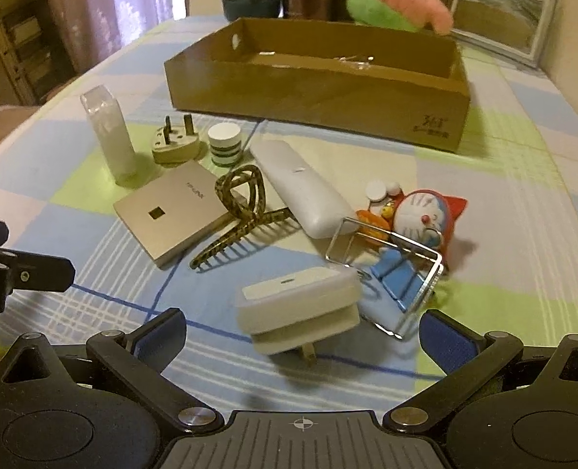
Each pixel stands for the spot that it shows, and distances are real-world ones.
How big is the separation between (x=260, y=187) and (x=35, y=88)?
2.238 m

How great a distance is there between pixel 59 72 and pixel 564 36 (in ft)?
8.331

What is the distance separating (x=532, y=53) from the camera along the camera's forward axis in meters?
0.489

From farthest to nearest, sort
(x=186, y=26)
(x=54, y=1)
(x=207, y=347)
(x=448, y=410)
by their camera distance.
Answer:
(x=54, y=1)
(x=186, y=26)
(x=207, y=347)
(x=448, y=410)

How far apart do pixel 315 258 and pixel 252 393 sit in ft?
0.340

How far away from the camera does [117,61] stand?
560 millimetres

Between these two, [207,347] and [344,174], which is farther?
[344,174]

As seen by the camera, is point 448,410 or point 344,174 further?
point 344,174

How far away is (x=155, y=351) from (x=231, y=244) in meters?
0.153

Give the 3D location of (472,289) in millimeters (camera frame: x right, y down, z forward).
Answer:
(125, 38, 225)

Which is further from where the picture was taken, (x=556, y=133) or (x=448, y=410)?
(x=556, y=133)

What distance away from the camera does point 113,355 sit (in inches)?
3.06

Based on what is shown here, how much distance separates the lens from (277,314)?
160mm

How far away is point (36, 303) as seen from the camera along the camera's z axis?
0.226m

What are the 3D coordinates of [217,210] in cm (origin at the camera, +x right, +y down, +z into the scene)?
(-5.5, -1.8, 27.5)

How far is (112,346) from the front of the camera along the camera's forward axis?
0.081 m

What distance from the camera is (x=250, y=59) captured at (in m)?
0.515

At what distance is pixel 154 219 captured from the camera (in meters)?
0.273

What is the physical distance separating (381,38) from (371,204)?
337 millimetres

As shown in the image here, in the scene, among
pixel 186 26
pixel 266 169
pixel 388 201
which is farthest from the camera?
pixel 186 26

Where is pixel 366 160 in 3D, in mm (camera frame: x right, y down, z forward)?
(72, -69, 328)

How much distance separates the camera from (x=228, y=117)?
396mm

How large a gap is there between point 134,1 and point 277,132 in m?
1.726
